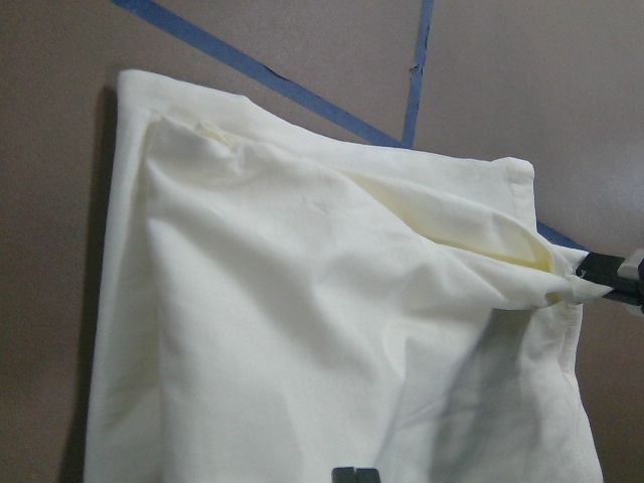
### What is the distance between the camera and point <581, 266>? [m]
0.278 metres

### How far is point <327, 425> away from point <514, 167>? [m]
0.236 metres

### Kindly provide the distance between point <610, 218> and point <581, 266>. [m]
0.220 metres

